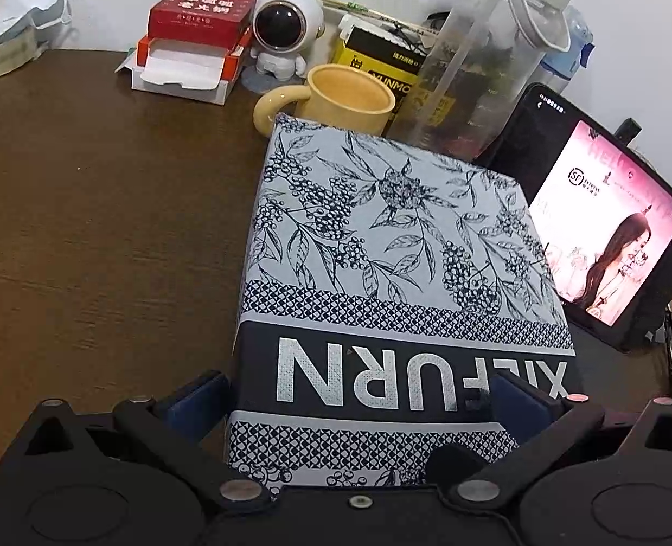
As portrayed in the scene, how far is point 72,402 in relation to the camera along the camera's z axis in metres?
0.210

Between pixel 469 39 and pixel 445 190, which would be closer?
pixel 445 190

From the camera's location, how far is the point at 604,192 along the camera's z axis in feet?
1.066

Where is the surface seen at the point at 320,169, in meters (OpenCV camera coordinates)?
(-0.007, -0.048, 0.184)

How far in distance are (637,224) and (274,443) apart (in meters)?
0.404

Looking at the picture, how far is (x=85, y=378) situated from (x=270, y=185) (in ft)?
0.588

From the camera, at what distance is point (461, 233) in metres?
0.188

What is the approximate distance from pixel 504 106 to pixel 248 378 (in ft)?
1.128

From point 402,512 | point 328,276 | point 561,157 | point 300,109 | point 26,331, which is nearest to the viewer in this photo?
point 402,512

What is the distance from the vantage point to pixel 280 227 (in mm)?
160

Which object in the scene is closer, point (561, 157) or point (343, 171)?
point (343, 171)

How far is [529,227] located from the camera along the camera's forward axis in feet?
0.683

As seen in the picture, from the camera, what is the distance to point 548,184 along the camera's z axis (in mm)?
335

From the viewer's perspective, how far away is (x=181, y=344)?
10.19 inches

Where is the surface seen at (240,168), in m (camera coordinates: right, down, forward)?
(-0.090, -0.097, 0.366)

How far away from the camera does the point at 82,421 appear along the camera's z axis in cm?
8.2

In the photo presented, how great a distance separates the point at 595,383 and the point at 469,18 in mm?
394

